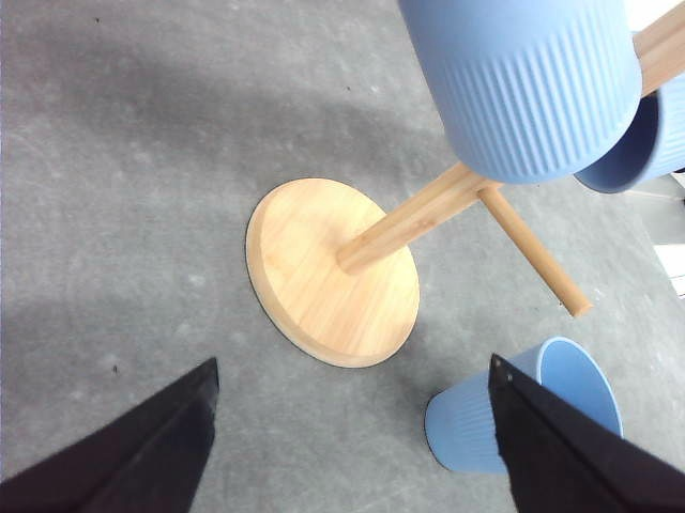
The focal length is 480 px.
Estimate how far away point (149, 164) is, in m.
0.32
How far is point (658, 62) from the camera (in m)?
0.20
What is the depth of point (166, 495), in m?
0.10
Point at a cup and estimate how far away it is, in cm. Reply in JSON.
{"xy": [533, 80], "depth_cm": 17.2}
